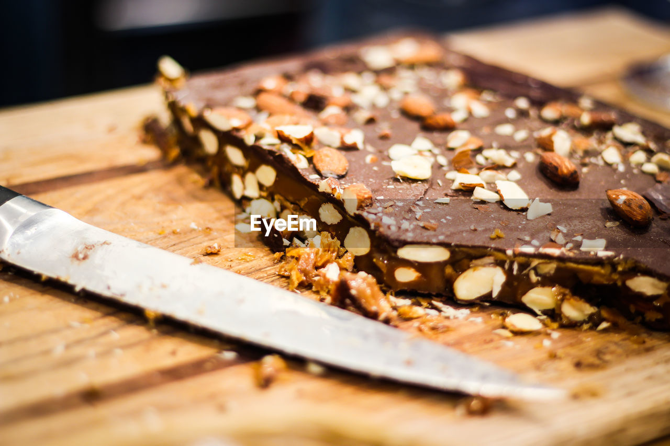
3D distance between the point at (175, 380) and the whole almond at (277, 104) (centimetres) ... 13.0
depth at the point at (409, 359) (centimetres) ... 24.6
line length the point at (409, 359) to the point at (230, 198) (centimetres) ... 12.2
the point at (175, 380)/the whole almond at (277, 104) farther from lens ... whole almond at (277, 104)
